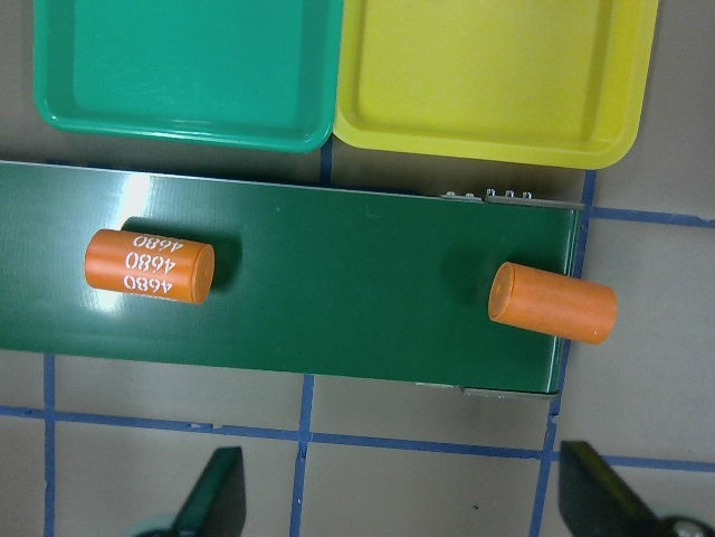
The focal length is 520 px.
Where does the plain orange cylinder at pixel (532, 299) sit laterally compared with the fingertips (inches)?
right by 4.5 in
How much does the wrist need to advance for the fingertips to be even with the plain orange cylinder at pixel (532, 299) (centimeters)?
around 22.7 cm
